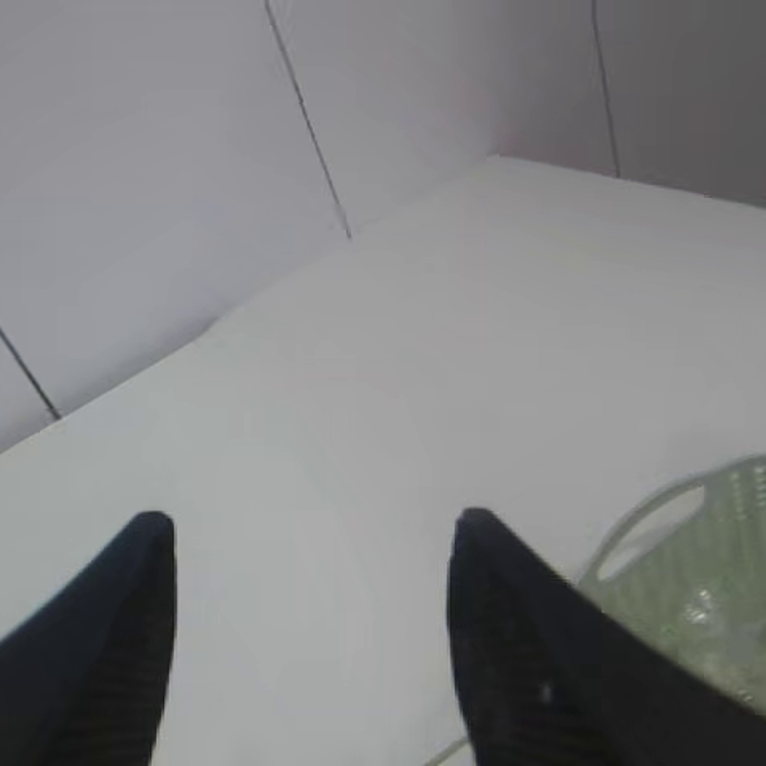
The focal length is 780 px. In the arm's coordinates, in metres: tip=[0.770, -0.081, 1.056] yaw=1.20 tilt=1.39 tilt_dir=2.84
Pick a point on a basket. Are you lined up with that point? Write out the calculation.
Basket: at (728, 549)
Spot straight below the gripper: below the picture
Error right in the picture ≈ 0.132 m
Error up in the picture ≈ 0.194 m
Picture right, in the arm's axes = (cos(yaw), sin(yaw)) = (cos(1.20), sin(1.20)) = (0.362, 0.932)
Picture up, in the arm's axes = (-sin(yaw), cos(yaw)) = (-0.932, 0.362)
Move = error right · picture right + error up · picture up = 0.132 · (0.362, 0.932) + 0.194 · (-0.932, 0.362) = (-0.133, 0.193) m
New position = tip + move = (0.770, -0.081) + (-0.133, 0.193) = (0.637, 0.112) m
Length of the move = √((-0.133)² + 0.193²) = 0.234 m
Lined up (within 0.02 m)? 0.234 ≥ 0.02, so no
